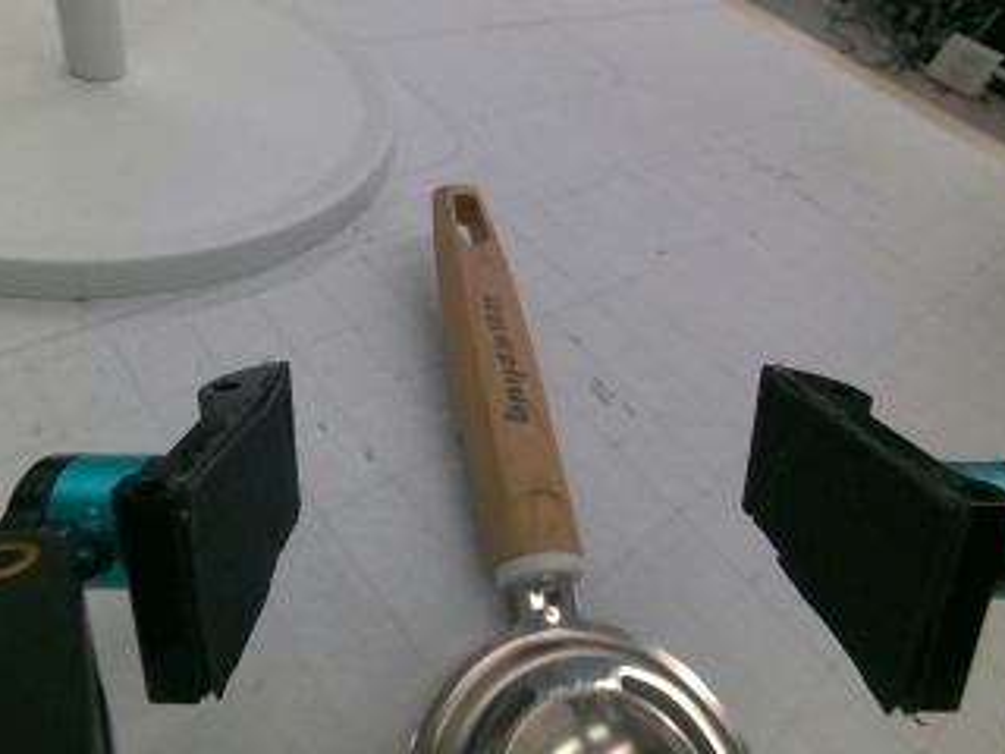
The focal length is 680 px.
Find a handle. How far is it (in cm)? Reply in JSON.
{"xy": [526, 516], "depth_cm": 14.9}
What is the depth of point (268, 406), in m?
0.091
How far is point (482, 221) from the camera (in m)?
0.206
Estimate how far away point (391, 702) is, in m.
0.133
